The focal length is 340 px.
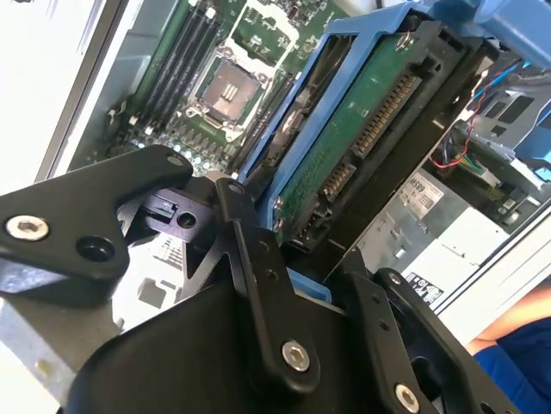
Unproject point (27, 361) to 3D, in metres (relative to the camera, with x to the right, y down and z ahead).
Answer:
(-0.045, 0.029, 0.062)

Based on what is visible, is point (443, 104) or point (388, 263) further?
point (388, 263)

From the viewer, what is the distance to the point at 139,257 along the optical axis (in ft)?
1.76

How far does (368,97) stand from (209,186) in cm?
6.1

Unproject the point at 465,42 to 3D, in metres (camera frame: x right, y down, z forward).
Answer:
(0.053, -0.045, 0.094)

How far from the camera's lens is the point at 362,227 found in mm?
112

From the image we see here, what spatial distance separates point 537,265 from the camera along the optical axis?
0.36 meters

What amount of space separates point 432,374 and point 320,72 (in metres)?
0.13

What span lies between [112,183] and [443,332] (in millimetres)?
104

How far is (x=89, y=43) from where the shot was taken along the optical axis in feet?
0.82

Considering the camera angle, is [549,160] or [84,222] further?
[549,160]

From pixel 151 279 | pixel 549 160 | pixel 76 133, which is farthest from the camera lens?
pixel 151 279

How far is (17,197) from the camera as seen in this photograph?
2.75 inches

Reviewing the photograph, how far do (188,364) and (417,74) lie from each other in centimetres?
9.6

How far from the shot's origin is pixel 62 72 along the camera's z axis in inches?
16.57

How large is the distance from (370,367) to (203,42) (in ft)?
1.30

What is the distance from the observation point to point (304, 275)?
119mm

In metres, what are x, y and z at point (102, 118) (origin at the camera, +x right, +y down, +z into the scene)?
(-0.178, -0.089, 0.349)

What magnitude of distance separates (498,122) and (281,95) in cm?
23.6

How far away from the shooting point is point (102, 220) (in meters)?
0.07

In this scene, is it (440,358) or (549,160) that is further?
(549,160)

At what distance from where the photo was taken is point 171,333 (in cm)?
6.7

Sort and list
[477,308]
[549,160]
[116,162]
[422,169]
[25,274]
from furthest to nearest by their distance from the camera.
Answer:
[422,169]
[477,308]
[549,160]
[116,162]
[25,274]
